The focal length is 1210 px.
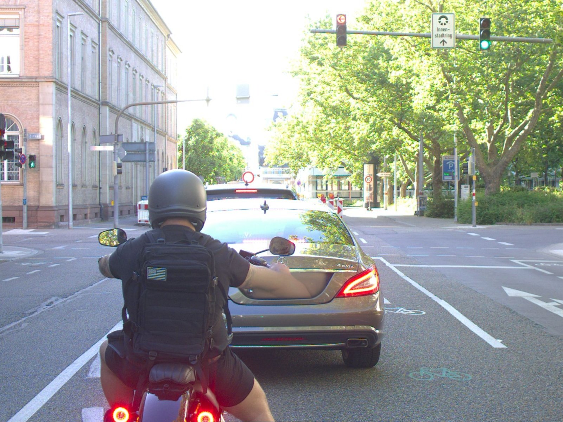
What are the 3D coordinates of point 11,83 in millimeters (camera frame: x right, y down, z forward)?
(-10809, -5069, 48359)

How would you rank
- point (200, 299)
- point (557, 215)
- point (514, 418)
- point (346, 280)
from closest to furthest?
point (200, 299)
point (514, 418)
point (346, 280)
point (557, 215)

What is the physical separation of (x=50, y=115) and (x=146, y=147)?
54.4 feet

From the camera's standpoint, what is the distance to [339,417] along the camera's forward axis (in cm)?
829

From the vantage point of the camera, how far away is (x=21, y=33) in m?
48.6

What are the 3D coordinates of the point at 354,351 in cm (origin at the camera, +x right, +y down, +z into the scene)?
(56, 107, 924)

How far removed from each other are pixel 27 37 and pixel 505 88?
788 inches

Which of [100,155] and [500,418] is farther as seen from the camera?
[100,155]

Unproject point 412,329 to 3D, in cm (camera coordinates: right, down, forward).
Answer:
(145, 130, 1333)

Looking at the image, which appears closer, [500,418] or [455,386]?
[500,418]

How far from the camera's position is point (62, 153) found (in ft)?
159

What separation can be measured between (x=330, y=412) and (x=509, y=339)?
4.65 metres

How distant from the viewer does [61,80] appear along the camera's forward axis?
48.3m

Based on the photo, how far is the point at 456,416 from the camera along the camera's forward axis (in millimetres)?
8160

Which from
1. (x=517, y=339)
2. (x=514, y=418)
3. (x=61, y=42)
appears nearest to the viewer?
(x=514, y=418)

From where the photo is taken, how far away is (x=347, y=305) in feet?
30.3

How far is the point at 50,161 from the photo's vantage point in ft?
159

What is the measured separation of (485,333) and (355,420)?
5216 mm

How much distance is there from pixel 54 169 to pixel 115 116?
12.8 m

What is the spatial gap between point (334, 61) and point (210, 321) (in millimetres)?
69682

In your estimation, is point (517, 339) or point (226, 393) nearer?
point (226, 393)

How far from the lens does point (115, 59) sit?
199ft

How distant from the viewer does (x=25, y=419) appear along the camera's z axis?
26.8 ft
